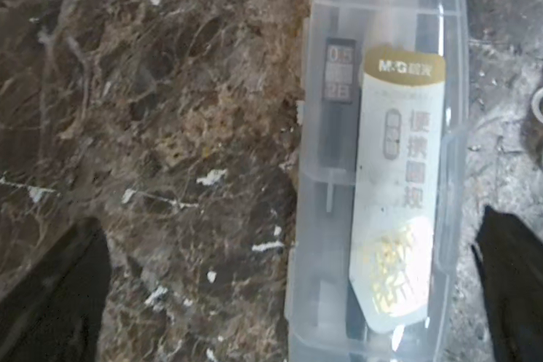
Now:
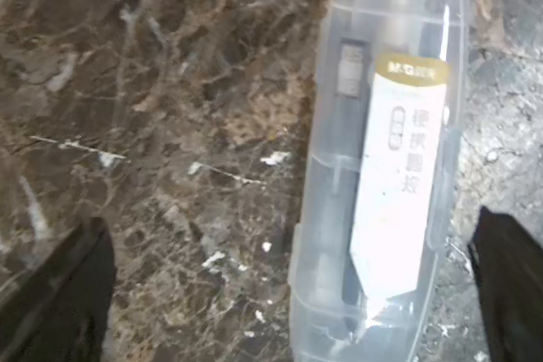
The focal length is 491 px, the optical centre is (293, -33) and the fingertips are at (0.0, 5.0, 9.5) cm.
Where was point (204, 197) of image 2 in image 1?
[140, 226]
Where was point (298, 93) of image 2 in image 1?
[229, 104]
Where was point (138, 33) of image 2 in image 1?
[58, 55]
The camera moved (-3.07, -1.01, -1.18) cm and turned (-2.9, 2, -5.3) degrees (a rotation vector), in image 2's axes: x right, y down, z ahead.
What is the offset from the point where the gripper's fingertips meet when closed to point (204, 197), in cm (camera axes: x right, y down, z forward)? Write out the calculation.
Same point in image 1: (140, 226)
Lens distortion: small
Corrected for the turn = (140, 226) rotated by (2.9, -2, 5.3) degrees = (103, 182)
Shift in x = 103 - 204 = -101 px
Pixels from centre = 103 - 293 = -190 px
Depth = (focal length · move right - pixels from centre · move ahead) / shift = (491 · (-3.07) - (-190) · (-1.18)) / (-101) = (-1507.37 - 224.2) / (-101) = -1731.57 / (-101) = 17.1 cm
Right of the camera ≈ -3.1 cm
Down from the camera ≈ 7.5 cm
From the fingertips = (right, down, depth) - fingertips = (-3.1, 7.5, 17.1) - (0.0, 5.0, 9.5) = (-3.1, 2.5, 7.6) cm
Between the fingers? no
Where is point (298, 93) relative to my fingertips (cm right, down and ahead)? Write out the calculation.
Same point in image 1: (229, 104)
Lens distortion: small
Corrected for the turn = (229, 104) rotated by (2.9, -2, 5.3) degrees = (201, 71)
Shift in x = 201 - 298 = -97 px
Pixels from centre = 201 - 293 = -92 px
Depth = (focal length · move right - pixels from centre · move ahead) / shift = (491 · (-3.07) - (-92) · (-1.18)) / (-97) = (-1507.37 - 108.56) / (-97) = -1615.93 / (-97) = 16.7 cm
Right of the camera ≈ 0.1 cm
Down from the camera ≈ 4.0 cm
From the fingertips = (right, down, depth) - fingertips = (0.1, 4.0, 16.7) - (0.0, 5.0, 9.5) = (0.1, -1.0, 7.2) cm
Between the fingers? no
